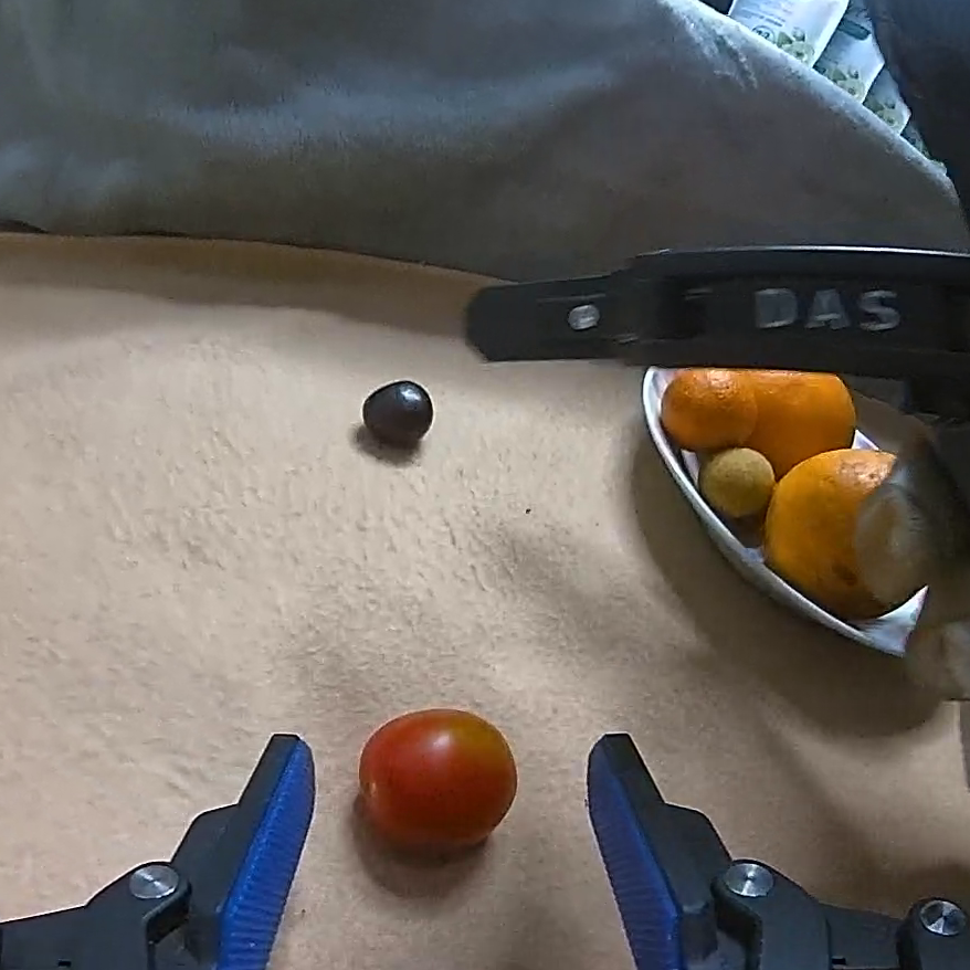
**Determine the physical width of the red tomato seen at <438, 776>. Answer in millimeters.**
32 mm

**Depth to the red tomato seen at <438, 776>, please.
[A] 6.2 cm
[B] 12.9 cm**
B

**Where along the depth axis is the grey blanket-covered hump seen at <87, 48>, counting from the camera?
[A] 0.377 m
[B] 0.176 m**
B

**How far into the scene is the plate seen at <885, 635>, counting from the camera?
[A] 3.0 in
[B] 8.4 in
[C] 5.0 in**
B

